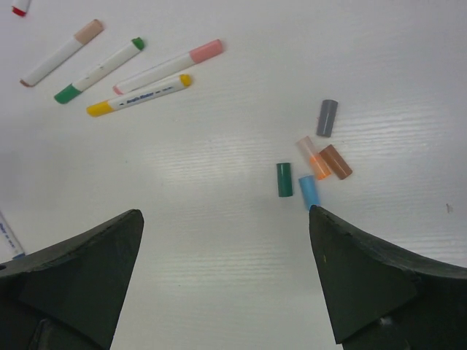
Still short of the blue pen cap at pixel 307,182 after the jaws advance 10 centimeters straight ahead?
nope
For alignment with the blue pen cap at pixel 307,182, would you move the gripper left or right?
right
